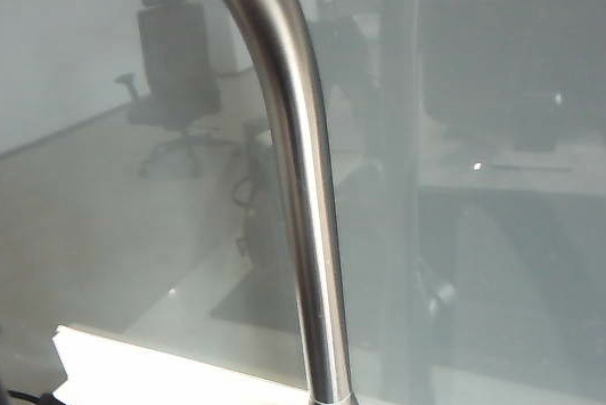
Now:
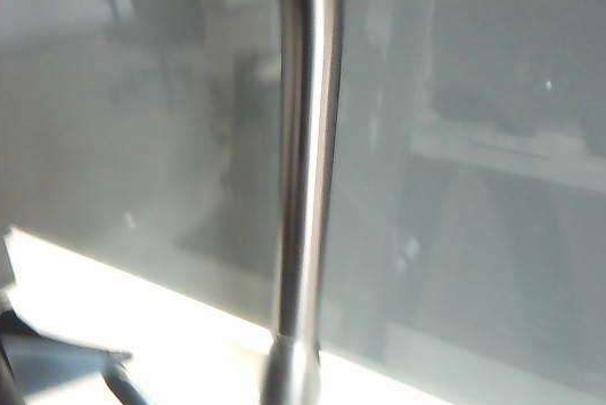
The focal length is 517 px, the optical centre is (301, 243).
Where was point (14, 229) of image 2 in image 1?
[61, 328]
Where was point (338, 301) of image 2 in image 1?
[375, 352]
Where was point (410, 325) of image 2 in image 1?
[451, 367]
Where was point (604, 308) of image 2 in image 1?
out of view
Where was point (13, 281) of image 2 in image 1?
[65, 379]
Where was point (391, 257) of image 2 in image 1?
[417, 301]
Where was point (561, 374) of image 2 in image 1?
out of view
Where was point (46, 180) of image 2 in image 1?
[82, 278]
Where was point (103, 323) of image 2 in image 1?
out of view
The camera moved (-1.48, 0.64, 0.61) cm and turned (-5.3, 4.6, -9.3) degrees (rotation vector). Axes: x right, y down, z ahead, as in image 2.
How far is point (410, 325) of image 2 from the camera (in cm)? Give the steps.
Same point in image 1: (451, 367)
Lens distortion: small
Without the rotation = (451, 367) rotated by (5.3, -4.6, 9.3) degrees = (387, 334)
Disparity in x = 387 - 410 = -23 px
Pixels from centre = 387 - 301 = 86 px
Depth = (focal length * move right - pixels from centre * move ahead) / disparity = (517 * (-1.48) - 86 * 0.61) / (-23) = (-765.16 - 52.46) / (-23) = -817.62 / (-23) = 35.5 cm
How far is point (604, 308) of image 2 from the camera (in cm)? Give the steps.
Same point in image 1: out of view, so can't triangulate
Estimated depth ≈ 28.6 cm
